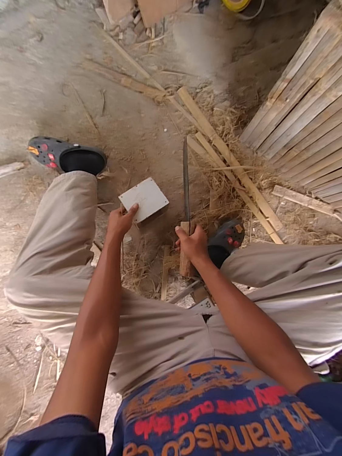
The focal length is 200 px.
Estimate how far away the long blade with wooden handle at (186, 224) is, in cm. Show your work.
Edges: (183, 141), (193, 277)
True size ≈ 38.1 cm
Apparent size = sqrt((193 - 183)^2 + (277 - 141)^2) = 136 px
Depth = focal length * true size / apparent size = 200 * 38.1 / 136 = 56.0 cm
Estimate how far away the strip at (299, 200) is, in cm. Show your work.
Edges: (273, 188), (334, 212)
True size ≈ 24.3 cm
Apparent size = sqrt((334 - 273)^2 + (212 - 188)^2) = 66 px
Depth = focal length * true size / apparent size = 200 * 24.3 / 66 = 73.6 cm
